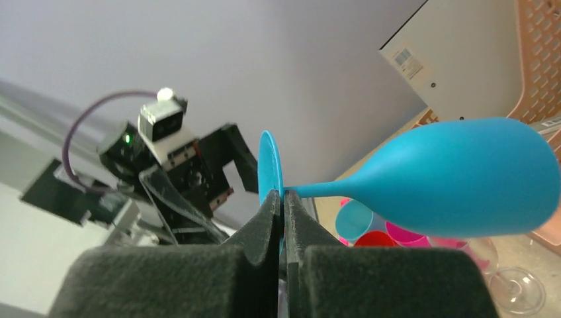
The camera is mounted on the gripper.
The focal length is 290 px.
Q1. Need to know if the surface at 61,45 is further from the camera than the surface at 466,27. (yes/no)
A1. yes

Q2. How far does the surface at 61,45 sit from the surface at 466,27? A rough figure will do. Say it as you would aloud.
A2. eighty-two centimetres

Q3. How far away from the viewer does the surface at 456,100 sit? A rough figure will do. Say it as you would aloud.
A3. fifty centimetres

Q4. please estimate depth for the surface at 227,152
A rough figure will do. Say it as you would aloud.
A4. thirty-nine centimetres

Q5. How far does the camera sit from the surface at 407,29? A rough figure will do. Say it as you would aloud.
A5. forty-six centimetres

